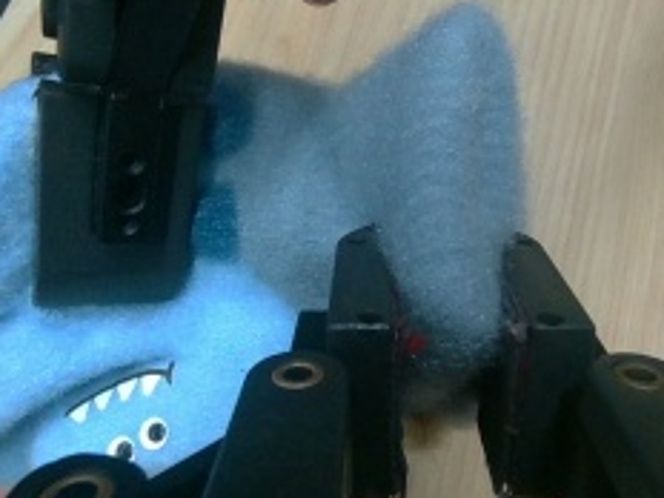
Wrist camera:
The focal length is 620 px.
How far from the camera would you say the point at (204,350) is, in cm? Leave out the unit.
10.4
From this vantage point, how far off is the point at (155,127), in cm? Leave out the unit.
11.0
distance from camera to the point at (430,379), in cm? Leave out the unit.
8.5
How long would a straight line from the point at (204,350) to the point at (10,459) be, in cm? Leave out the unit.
6.0
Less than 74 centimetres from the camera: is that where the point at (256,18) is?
yes
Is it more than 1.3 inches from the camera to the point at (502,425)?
yes
